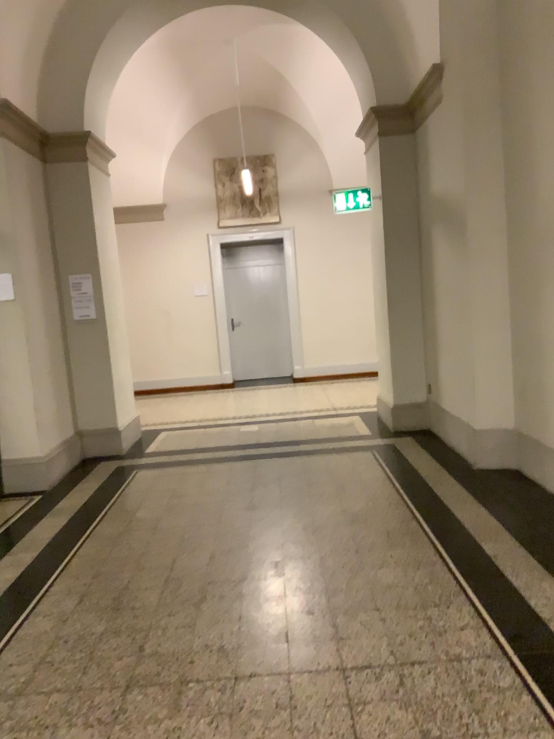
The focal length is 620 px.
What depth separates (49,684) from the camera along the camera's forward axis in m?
2.31

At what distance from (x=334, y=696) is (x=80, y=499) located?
2.89 meters

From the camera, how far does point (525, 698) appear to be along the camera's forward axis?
2057 millimetres

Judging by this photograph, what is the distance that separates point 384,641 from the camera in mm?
2438

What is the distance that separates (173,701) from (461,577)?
146cm

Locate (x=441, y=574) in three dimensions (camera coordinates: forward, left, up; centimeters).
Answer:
(295, -79, -102)

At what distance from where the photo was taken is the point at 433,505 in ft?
12.7

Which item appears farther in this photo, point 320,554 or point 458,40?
point 458,40

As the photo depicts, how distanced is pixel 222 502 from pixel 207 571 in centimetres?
109

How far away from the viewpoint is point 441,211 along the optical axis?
4.83m

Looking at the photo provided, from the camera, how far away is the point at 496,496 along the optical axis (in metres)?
3.94

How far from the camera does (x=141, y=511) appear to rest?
418 cm

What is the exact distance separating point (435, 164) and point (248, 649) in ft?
12.9

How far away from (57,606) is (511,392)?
328 centimetres

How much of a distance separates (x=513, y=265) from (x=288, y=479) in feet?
7.34

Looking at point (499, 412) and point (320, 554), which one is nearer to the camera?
point (320, 554)

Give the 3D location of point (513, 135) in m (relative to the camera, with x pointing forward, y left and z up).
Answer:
(4.03, -1.56, 1.48)

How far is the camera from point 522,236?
4070 mm

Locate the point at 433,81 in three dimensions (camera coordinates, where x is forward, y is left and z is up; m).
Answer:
(4.94, -1.26, 2.25)

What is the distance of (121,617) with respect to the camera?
9.07 feet
